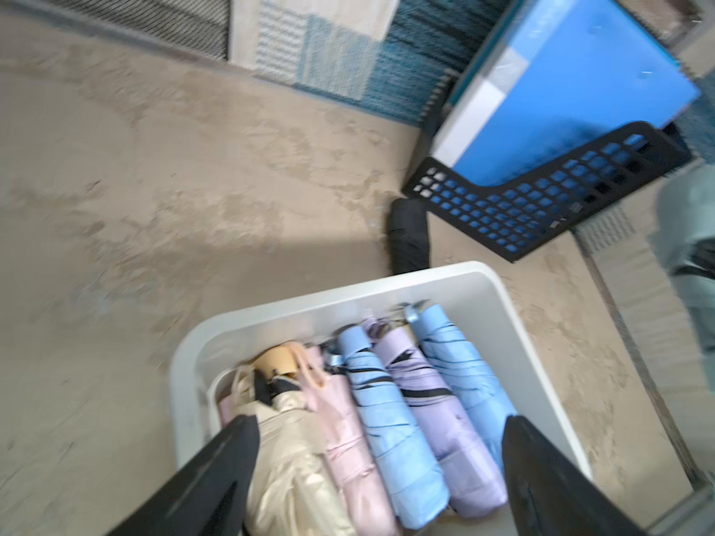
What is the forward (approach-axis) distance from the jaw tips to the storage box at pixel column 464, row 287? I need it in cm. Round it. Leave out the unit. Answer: 21
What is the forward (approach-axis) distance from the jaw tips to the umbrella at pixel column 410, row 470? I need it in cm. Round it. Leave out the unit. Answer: 8
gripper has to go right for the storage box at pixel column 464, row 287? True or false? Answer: true
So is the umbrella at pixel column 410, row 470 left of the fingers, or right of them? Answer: right
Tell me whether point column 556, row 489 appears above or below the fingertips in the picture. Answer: below
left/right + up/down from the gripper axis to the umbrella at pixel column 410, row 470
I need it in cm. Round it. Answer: right by 2 / down by 16
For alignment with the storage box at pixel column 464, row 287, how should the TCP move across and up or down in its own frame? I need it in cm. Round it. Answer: right by 9 / down by 8
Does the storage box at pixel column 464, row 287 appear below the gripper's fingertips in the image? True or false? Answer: false
